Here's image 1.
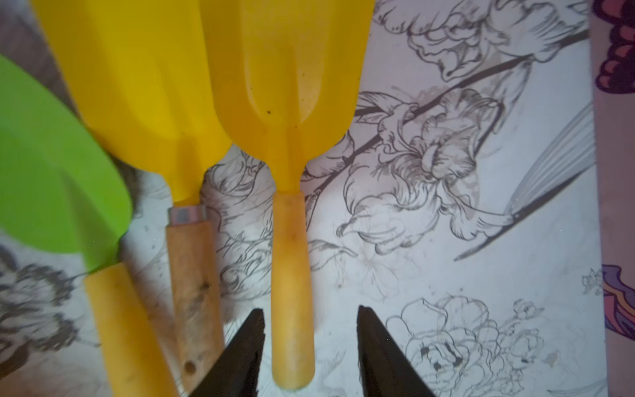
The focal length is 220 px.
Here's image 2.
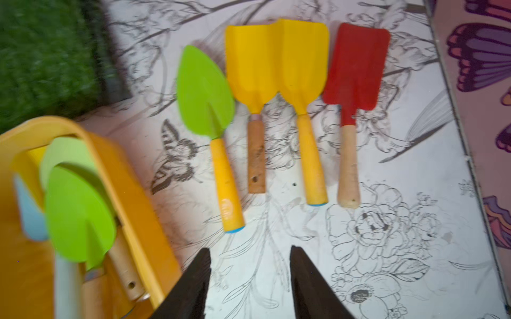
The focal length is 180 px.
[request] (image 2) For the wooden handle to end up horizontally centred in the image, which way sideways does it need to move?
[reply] left
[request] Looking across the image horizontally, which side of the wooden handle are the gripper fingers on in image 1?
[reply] right
